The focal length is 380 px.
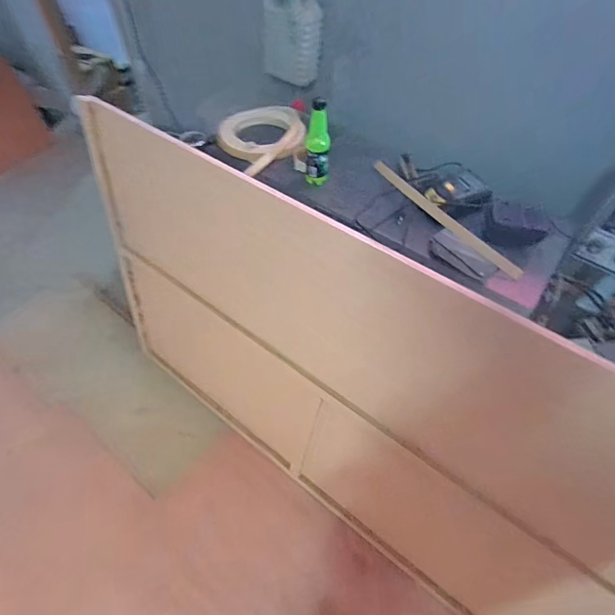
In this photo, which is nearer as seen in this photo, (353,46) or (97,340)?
(353,46)

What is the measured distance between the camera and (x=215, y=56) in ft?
4.65

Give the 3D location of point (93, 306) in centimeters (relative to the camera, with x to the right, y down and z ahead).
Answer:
(-95.4, -0.4, 170.7)

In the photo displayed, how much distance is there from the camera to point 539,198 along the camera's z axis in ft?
3.67

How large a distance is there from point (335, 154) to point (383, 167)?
0.18 metres

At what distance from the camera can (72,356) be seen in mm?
1642

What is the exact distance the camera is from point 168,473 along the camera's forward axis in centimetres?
146.0

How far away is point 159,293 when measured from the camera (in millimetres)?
1408

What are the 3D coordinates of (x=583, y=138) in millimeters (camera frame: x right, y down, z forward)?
(709, -433, 984)

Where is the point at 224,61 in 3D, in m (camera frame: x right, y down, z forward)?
(-0.306, -0.904, 1.407)

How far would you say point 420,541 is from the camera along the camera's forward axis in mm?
1228

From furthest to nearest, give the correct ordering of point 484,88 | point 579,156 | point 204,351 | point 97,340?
point 97,340 → point 204,351 → point 484,88 → point 579,156

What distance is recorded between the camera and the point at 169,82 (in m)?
1.59

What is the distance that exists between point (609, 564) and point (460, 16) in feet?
4.48

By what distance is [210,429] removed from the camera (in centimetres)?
151.4

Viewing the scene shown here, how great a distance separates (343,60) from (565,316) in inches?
41.78

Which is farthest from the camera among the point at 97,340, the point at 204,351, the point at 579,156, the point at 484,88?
the point at 97,340

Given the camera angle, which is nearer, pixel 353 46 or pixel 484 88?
pixel 484 88

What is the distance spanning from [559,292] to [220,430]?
1234 millimetres

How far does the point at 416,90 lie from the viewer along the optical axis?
1243 millimetres

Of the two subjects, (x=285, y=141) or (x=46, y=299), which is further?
(x=46, y=299)

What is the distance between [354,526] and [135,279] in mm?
1145

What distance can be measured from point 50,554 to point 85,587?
0.18m
